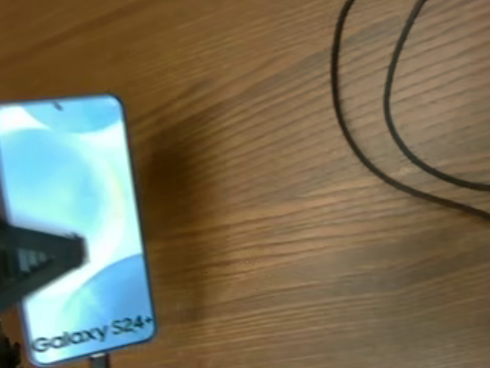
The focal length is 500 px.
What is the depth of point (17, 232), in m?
0.276
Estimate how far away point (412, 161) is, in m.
0.388
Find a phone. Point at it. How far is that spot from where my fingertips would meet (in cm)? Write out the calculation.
Where the fingertips would meet: pixel (269, 358), depth ≈ 9.5 cm
Phone: pixel (58, 139), depth ≈ 29.1 cm
Ahead = object depth − fingertip depth = 29.1 − 9.5 = 19.6 cm
Right of the fingertips ≈ -12.4 cm
Down from the fingertips ≈ -5.6 cm
Distance = √(ahead² + right² + down²) = √(19.6² + (-12.4)² + (-5.6)²) = 23.9 cm
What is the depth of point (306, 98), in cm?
41.4
